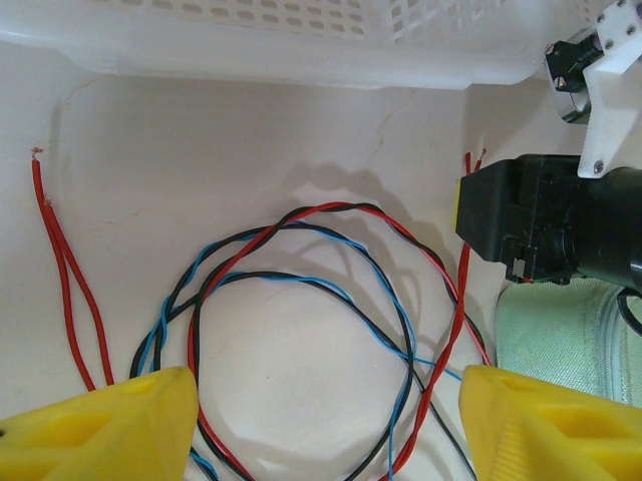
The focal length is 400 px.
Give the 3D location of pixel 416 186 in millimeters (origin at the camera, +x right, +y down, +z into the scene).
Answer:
(70, -39, 291)

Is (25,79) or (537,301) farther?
(537,301)

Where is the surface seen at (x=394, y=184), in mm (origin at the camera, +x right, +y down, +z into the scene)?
(52, -39, 282)

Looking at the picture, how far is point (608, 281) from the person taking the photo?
174 mm

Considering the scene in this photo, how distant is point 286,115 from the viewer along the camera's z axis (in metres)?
0.251

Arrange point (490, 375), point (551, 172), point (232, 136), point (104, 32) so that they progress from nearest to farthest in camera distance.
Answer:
point (490, 375) < point (104, 32) < point (551, 172) < point (232, 136)

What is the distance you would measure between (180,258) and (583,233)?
20.4cm

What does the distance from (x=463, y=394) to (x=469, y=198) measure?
170 mm

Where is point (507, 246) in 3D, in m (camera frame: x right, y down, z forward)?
(0.099, 0.003, 0.210)

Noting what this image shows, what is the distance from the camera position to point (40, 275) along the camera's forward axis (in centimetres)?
19.1

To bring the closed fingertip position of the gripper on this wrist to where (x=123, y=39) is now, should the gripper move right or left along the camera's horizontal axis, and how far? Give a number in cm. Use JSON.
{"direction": "left", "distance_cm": 6.1}

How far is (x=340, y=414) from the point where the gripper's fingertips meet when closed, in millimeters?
178

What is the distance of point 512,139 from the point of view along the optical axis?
33.8 centimetres

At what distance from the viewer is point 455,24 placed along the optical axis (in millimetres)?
233

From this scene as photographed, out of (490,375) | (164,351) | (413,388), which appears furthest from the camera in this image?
(413,388)

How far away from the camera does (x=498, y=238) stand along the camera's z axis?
21.6cm

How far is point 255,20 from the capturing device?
0.790ft

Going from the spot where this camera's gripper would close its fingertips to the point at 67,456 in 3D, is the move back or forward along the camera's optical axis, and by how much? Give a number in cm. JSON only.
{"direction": "back", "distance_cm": 3.4}

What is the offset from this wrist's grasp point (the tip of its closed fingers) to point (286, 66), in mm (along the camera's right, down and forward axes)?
(-14, -97, 48)

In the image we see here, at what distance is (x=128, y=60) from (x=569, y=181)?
0.189 metres

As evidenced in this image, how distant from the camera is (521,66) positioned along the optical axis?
191 millimetres

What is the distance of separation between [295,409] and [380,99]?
21.7cm

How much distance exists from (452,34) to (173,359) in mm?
247

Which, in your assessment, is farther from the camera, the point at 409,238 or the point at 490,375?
the point at 409,238

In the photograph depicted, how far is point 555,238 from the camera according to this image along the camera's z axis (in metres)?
0.188

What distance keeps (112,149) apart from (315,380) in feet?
0.583

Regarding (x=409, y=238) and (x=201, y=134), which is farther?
(x=409, y=238)
